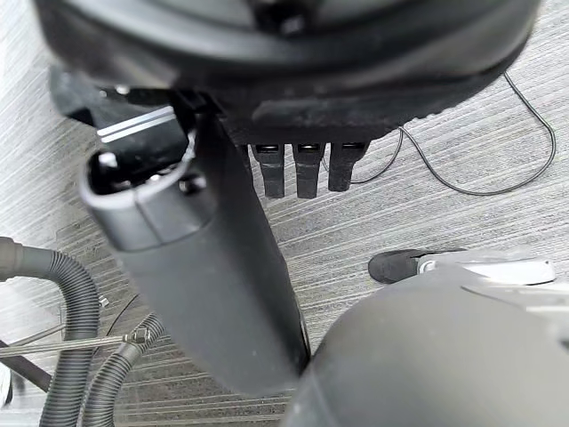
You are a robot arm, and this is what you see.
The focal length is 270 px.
the grey striped floor seen at 428,222 range from camera:
0.549 metres
point 249,224 depth:
0.060 metres
point 500,201 distance from the grey striped floor seen at 428,222:
0.128 metres
